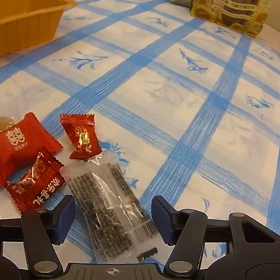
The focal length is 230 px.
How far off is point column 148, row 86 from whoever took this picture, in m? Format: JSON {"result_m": 0.274}
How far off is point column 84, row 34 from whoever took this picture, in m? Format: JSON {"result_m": 0.336}
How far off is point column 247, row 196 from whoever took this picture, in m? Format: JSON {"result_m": 0.201}
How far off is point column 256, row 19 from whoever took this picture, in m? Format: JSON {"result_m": 0.455}
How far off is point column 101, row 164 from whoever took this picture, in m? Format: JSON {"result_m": 0.173}
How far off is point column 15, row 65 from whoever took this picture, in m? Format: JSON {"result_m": 0.259}
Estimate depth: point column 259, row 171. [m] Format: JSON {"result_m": 0.224}
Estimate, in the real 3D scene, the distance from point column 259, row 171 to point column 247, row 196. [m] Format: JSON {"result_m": 0.040}
